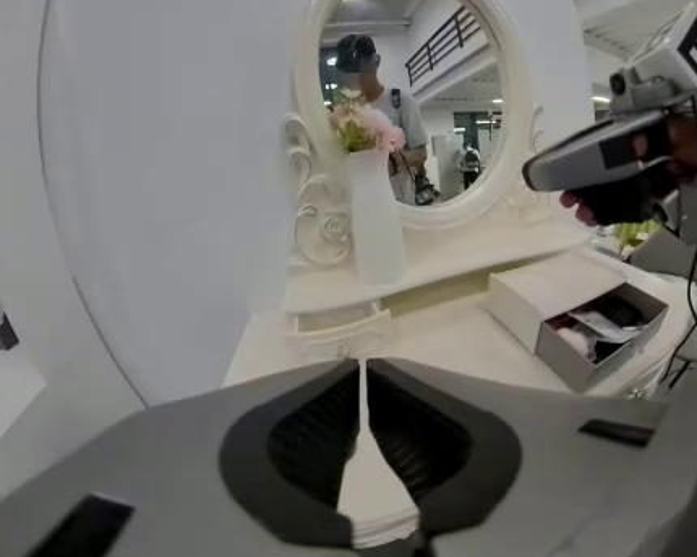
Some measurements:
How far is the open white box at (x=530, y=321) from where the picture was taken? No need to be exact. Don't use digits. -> Thirty-three centimetres.
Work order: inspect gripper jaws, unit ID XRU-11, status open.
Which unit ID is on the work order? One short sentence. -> The unit ID on the work order is XRU-11.
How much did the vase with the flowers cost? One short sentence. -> I can't tell the vase's price from a photo.
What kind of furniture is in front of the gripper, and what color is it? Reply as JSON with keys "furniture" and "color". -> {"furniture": "vanity table", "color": "white"}
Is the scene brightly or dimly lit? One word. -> Brightly
